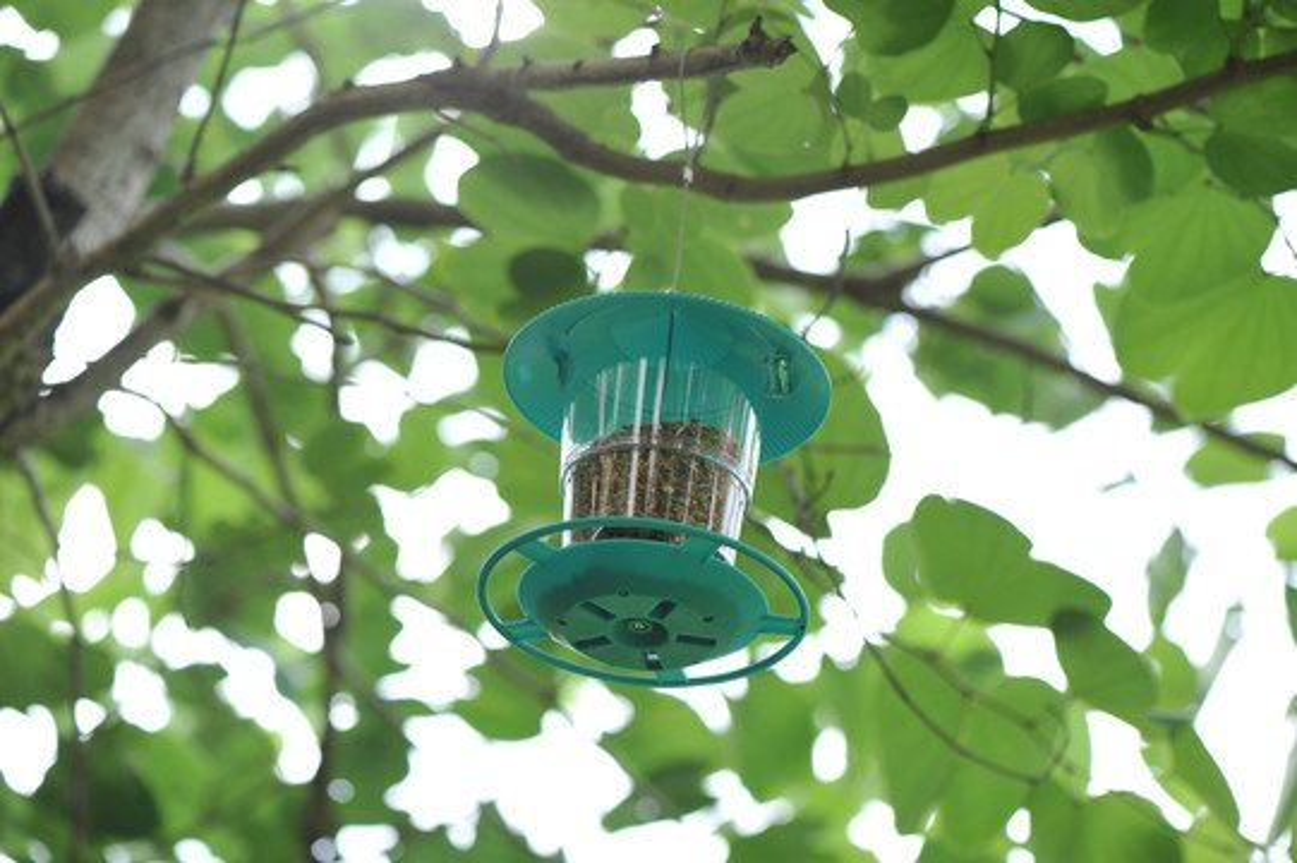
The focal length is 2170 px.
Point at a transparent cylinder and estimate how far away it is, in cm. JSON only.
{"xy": [660, 449], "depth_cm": 114.0}
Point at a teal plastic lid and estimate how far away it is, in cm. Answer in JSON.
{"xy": [686, 339], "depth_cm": 111.3}
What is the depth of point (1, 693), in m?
1.640
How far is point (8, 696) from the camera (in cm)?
164.1
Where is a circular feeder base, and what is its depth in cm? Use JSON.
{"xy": [643, 602], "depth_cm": 106.5}
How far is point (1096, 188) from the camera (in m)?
1.240
